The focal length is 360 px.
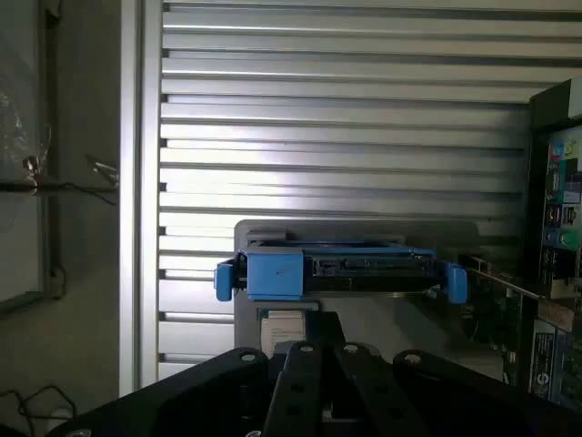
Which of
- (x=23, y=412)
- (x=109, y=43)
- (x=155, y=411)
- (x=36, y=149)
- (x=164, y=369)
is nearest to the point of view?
(x=155, y=411)

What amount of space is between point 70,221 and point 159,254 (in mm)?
1017

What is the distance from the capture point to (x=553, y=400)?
306 millimetres

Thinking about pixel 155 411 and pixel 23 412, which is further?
pixel 23 412

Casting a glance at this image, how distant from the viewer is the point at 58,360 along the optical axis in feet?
3.88

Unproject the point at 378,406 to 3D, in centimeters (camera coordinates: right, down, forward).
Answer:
(1.9, 4.0, 7.8)

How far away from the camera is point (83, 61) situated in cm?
111.0

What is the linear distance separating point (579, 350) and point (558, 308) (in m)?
0.04

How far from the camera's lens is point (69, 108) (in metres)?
1.12

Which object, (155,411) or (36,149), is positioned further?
(36,149)

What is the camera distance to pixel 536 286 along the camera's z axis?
22.0cm

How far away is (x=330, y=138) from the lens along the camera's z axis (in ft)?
1.05

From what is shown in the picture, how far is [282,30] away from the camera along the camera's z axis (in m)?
0.31

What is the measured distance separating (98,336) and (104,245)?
30.4cm

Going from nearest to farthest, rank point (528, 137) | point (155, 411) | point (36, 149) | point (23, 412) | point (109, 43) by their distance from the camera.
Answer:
point (155, 411)
point (528, 137)
point (36, 149)
point (109, 43)
point (23, 412)

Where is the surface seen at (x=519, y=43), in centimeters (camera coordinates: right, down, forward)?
(20.0, -15.7, 30.9)

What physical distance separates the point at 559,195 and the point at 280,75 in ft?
0.82

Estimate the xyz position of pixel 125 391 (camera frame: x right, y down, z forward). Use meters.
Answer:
(-0.153, 0.158, 0.331)

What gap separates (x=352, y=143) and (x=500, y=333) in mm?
189

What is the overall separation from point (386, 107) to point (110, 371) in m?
1.25

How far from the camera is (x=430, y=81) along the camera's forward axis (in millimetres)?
313

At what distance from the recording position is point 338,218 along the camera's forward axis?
32.2 cm

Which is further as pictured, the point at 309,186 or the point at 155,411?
the point at 309,186
